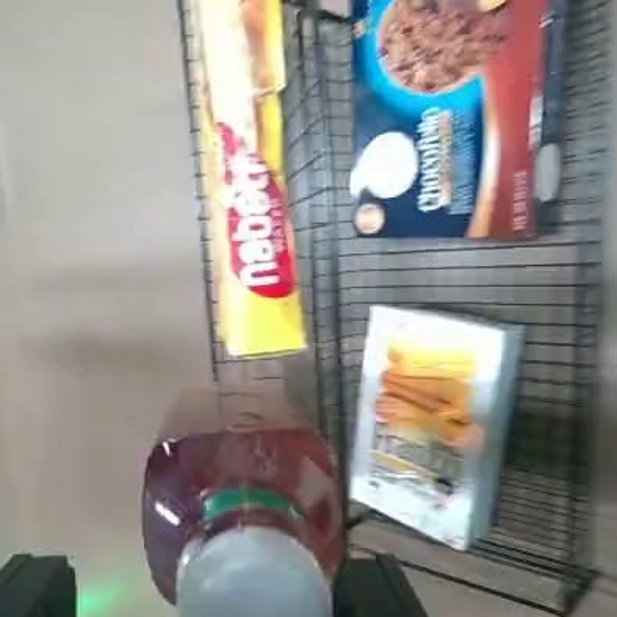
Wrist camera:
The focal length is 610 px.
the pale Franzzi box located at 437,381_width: 4 inches
